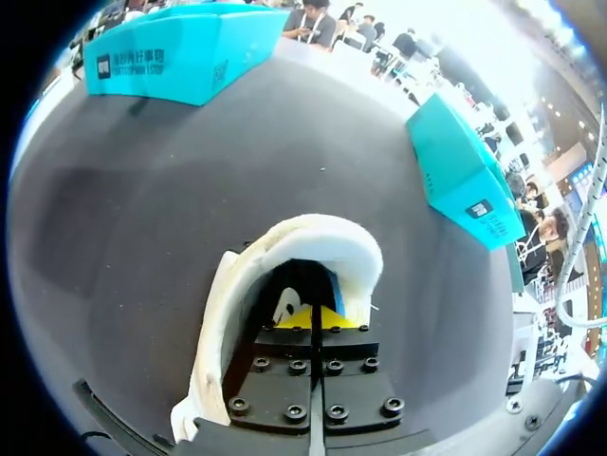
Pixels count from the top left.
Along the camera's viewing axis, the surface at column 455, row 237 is 33.9 cm out.
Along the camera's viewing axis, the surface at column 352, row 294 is 10.0 cm out.
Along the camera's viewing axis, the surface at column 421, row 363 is 20.0 cm out.
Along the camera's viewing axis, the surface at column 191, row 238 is 15.2 cm out.
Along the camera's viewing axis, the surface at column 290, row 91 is 29.6 cm out.
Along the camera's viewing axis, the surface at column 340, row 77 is 42.1 cm out.
